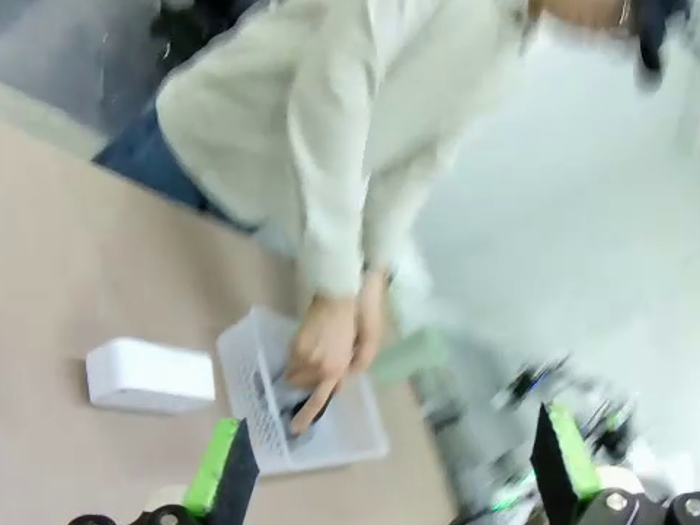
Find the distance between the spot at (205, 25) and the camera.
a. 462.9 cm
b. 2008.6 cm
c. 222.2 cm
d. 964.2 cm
c

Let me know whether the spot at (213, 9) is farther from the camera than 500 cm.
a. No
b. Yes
a

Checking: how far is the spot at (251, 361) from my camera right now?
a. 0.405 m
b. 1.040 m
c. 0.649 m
c

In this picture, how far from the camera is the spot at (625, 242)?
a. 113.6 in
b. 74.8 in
a

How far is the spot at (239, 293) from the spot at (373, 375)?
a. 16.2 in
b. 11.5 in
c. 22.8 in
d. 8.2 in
a

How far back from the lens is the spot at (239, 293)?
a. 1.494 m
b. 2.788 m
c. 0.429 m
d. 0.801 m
d

